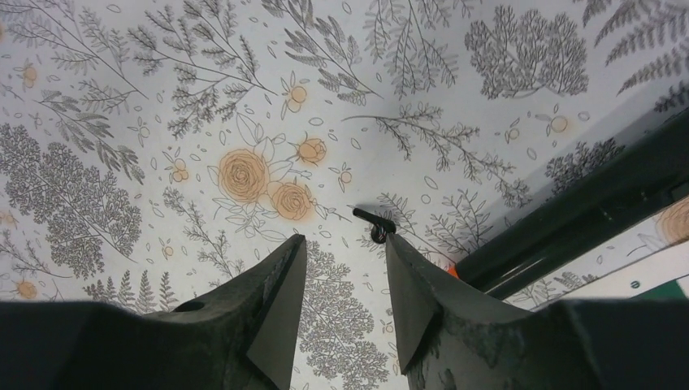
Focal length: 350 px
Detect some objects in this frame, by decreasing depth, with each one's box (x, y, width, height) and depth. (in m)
1. small black metal screw: [353, 208, 43, 36], 0.237 m
2. dark green cylindrical tube: [456, 112, 233, 187], 0.177 m

